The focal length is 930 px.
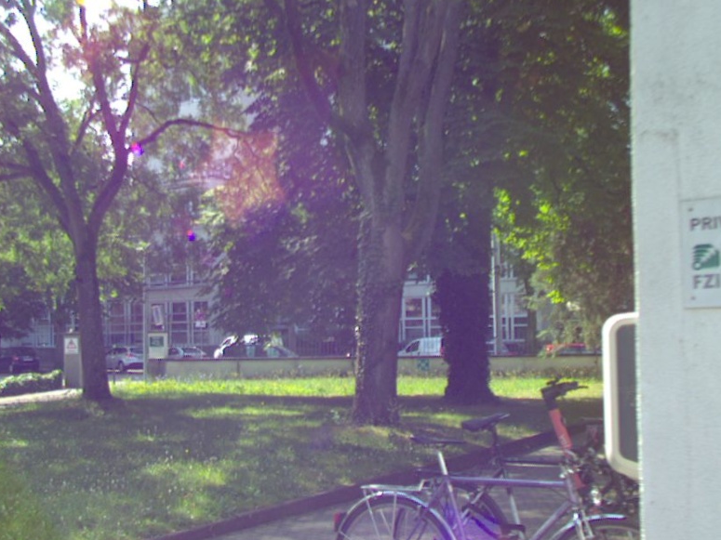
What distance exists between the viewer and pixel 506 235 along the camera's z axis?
18656 millimetres

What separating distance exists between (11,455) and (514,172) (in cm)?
887

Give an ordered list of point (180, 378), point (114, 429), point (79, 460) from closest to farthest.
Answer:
1. point (79, 460)
2. point (114, 429)
3. point (180, 378)

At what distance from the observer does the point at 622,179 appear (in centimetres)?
2104

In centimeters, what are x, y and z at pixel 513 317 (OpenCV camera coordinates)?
(290, 91, 1845)

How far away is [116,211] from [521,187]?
7180 millimetres

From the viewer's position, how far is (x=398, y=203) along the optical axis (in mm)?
18783

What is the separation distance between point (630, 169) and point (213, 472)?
14.4 meters

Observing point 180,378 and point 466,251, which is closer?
point 466,251

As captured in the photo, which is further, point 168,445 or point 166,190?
point 166,190

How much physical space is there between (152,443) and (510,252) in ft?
24.1

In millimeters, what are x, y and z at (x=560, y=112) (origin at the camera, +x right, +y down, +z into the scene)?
(3488, -2692, 17221)

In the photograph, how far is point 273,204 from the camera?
22632mm

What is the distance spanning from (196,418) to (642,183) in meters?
10.0

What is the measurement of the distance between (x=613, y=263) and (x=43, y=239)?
14.2m

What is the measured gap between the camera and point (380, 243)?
18064 mm

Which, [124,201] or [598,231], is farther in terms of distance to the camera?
[598,231]

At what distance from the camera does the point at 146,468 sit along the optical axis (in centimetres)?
920

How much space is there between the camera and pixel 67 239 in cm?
2055

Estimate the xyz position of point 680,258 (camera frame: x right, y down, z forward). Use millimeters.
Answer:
(7816, -241, 24183)

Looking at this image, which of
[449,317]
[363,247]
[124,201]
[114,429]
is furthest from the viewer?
[124,201]

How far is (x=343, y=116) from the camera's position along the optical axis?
18051 millimetres

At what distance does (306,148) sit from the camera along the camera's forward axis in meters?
20.8
